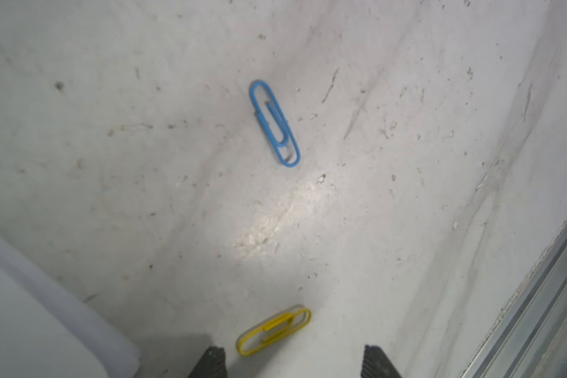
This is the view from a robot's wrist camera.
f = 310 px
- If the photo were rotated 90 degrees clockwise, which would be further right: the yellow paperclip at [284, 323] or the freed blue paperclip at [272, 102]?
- The freed blue paperclip
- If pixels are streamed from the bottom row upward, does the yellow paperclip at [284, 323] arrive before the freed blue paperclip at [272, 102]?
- Yes
